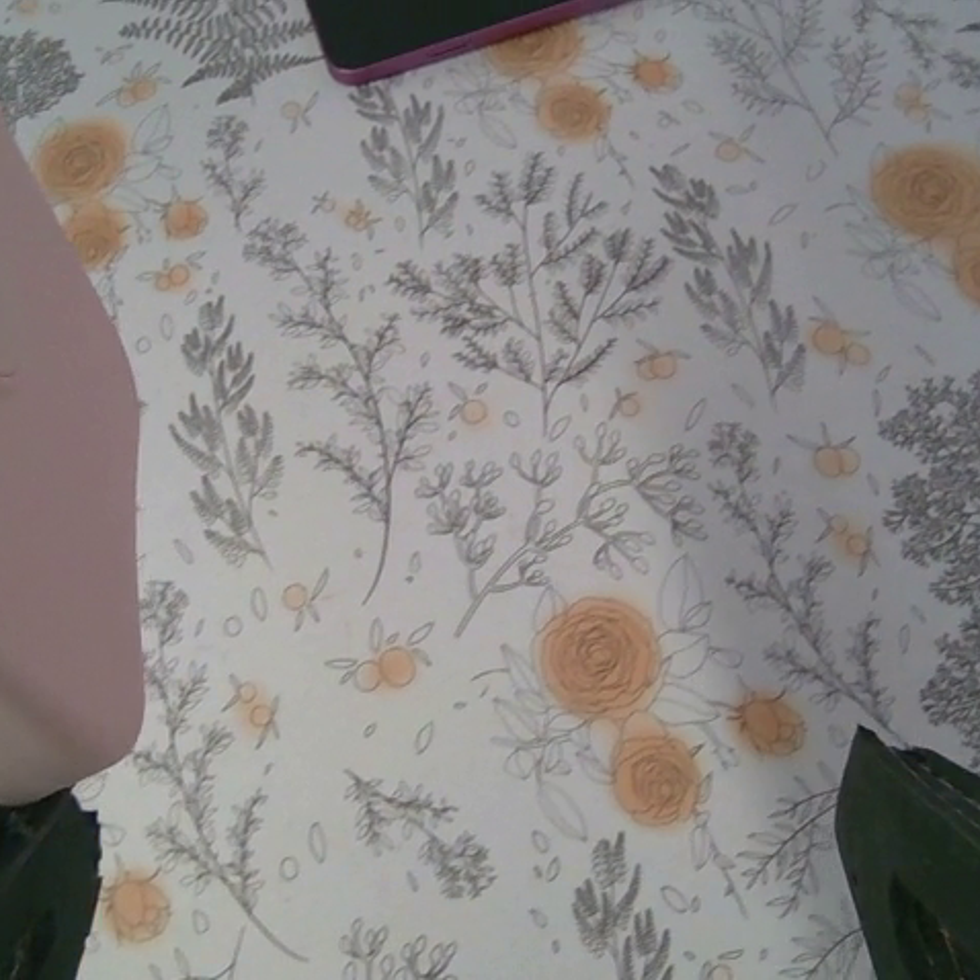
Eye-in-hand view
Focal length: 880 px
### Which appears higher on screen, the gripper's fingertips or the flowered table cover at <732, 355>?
the flowered table cover at <732, 355>

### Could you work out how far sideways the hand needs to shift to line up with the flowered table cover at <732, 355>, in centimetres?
8.7 centimetres to the right

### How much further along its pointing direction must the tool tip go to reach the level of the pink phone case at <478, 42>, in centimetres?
approximately 34.3 centimetres

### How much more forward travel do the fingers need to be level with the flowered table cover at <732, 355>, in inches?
approximately 9.4 inches

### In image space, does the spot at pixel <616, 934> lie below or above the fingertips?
below

